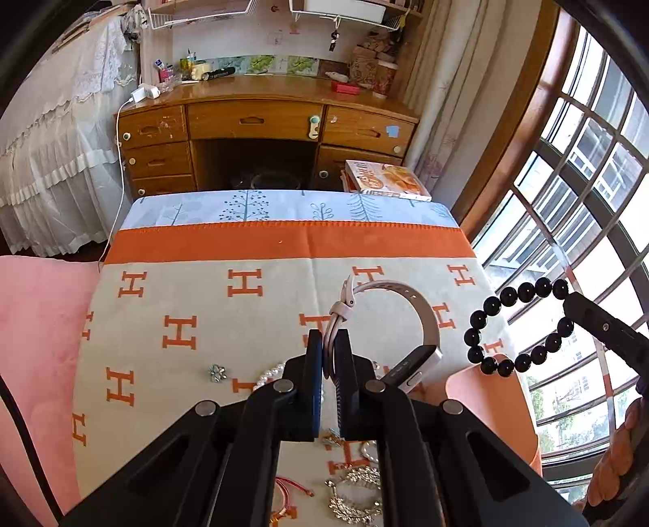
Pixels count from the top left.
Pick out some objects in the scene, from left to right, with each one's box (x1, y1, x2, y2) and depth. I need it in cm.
- wooden desk: [119, 76, 418, 195]; 73.9 cm
- white pearl bracelet: [253, 362, 324, 403]; 25.4 cm
- red box: [331, 81, 360, 95]; 75.5 cm
- book: [346, 160, 431, 201]; 70.3 cm

